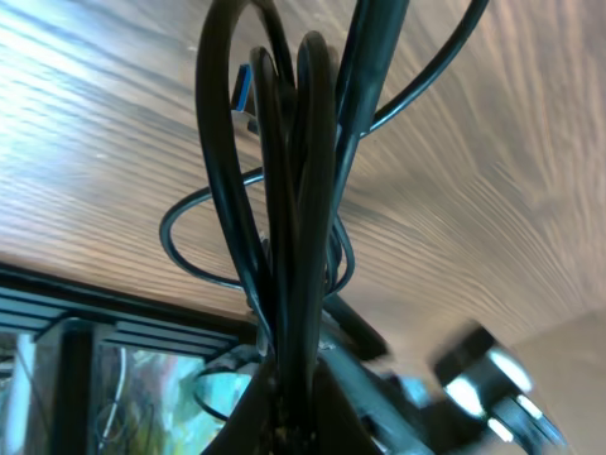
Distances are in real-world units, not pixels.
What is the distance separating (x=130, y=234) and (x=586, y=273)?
1.988 feet

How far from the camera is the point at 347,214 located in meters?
0.329

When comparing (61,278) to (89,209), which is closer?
(89,209)

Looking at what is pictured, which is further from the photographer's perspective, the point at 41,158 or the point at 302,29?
the point at 41,158

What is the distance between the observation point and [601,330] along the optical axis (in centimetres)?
77.1

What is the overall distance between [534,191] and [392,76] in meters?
0.214

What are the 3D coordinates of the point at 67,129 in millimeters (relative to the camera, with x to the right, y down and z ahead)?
(-121, -51, 210)

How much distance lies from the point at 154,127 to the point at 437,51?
15.9 centimetres

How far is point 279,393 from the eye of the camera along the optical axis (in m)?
0.074

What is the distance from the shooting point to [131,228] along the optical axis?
28.1cm

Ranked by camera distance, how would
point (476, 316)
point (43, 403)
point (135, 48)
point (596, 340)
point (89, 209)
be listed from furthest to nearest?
point (596, 340), point (476, 316), point (43, 403), point (89, 209), point (135, 48)

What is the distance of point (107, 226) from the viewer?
0.275 m

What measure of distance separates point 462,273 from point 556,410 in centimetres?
51.2

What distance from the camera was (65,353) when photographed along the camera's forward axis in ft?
1.015

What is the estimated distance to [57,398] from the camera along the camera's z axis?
0.290 meters

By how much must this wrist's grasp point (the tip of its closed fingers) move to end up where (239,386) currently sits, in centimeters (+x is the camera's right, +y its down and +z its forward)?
(-6.9, 14.2, 36.0)

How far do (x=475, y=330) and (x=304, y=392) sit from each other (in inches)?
7.73

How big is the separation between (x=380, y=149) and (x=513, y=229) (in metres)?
0.220

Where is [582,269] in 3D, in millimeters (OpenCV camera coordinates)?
(387, 58, 564)

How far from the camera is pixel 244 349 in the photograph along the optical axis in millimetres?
432

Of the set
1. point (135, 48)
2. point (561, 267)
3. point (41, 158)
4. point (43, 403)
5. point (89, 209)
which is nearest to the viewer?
point (135, 48)

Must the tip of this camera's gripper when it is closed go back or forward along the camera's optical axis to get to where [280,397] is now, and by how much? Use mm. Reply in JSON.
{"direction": "back", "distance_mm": 21}

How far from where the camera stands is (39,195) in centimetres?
24.0

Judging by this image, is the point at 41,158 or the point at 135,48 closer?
the point at 135,48

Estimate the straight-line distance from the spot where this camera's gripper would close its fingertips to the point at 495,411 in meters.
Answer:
0.163

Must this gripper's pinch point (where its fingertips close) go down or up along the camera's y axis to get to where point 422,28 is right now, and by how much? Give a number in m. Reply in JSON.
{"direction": "up", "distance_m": 0.136}

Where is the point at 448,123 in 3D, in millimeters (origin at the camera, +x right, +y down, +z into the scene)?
(96, -69, 272)
